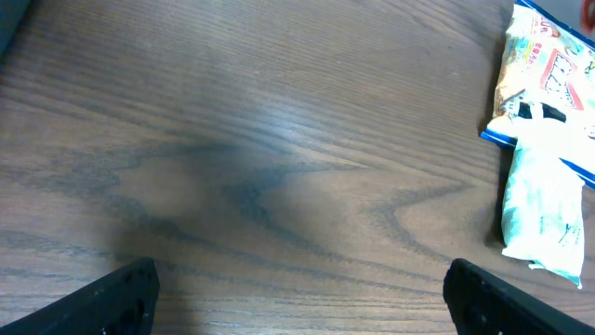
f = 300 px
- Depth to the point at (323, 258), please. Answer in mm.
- 210 mm
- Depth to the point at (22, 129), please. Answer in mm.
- 172 mm
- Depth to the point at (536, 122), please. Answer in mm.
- 294 mm
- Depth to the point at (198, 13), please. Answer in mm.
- 238 mm
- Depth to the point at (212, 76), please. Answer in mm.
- 225 mm
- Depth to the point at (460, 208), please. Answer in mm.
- 267 mm
